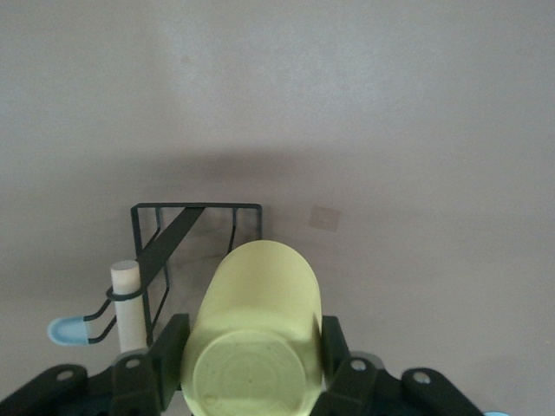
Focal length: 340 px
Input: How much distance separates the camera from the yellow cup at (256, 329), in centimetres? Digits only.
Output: 12.4
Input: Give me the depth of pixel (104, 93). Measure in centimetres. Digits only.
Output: 31.5
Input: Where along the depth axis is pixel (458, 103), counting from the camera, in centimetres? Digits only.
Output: 31.6
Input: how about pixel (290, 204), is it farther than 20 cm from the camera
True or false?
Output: true
